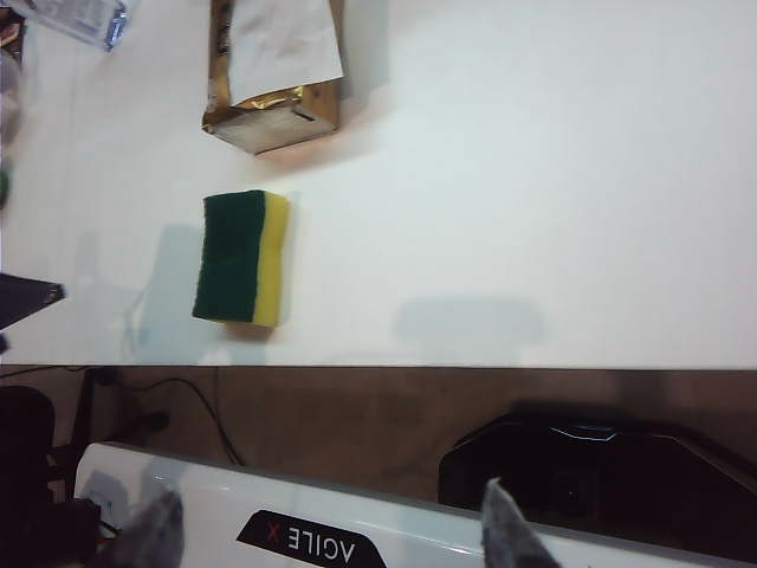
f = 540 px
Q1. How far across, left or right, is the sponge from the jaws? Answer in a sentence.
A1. Relative to the jaws, the side-to-side position of the sponge is 10.6cm left.

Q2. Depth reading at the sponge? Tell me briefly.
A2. The depth at the sponge is 41.7cm.

